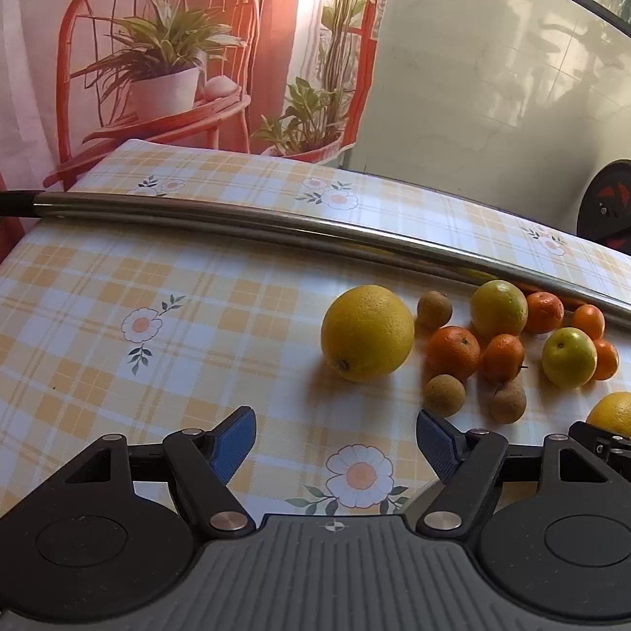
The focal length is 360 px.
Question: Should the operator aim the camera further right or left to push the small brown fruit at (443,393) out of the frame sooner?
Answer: left

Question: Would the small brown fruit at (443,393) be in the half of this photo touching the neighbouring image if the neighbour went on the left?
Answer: no

